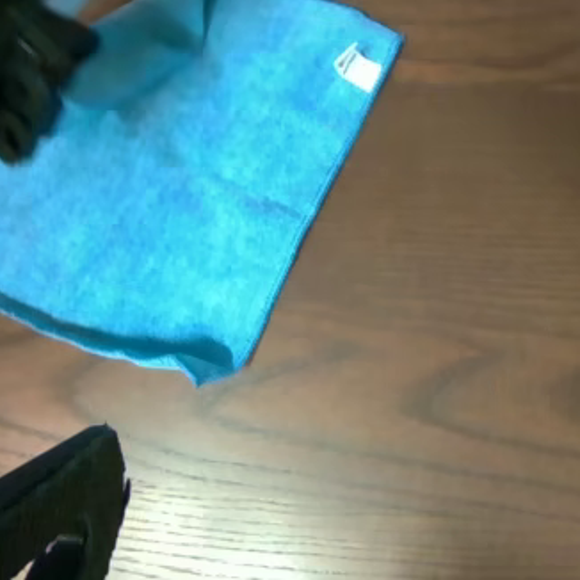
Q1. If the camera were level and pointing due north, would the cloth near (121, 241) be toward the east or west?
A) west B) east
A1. A) west

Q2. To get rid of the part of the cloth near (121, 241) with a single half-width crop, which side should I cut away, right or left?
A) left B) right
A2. A) left

